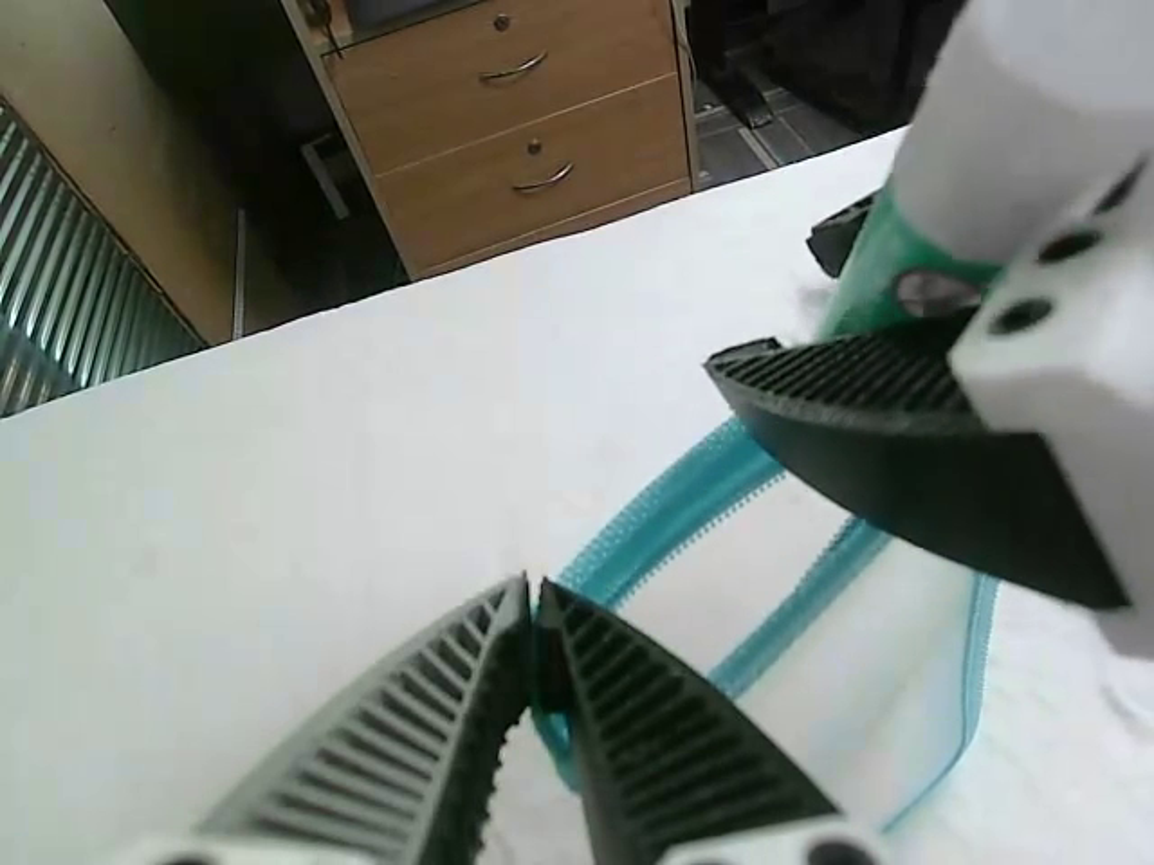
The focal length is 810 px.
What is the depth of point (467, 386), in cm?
56.4
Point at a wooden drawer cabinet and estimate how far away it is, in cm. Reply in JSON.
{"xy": [503, 125], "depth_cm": 157.2}
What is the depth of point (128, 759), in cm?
43.7
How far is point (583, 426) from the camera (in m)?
0.52
